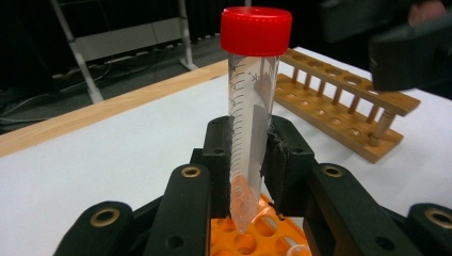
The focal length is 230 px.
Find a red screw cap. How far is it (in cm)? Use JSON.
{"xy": [255, 26], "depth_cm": 6.3}
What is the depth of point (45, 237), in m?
0.237
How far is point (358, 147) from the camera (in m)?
0.311
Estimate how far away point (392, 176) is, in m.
0.286
